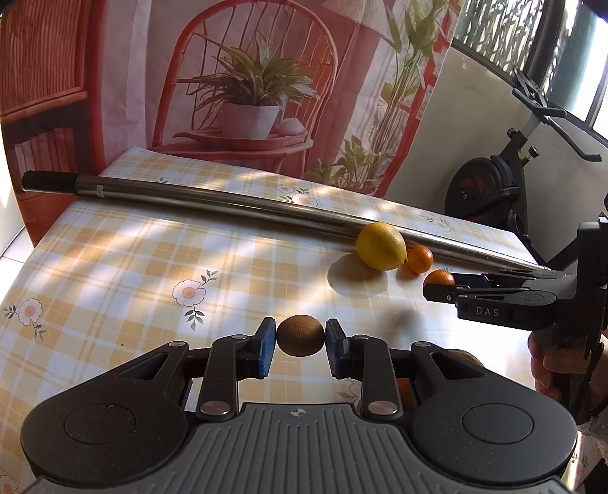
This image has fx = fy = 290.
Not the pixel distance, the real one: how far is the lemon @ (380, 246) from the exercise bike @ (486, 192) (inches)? roughly 46.0 inches
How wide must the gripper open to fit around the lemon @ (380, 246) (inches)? roughly 2.3 inches
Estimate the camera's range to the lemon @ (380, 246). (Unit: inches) roughly 12.2 inches
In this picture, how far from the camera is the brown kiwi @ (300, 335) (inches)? roughly 5.3 inches
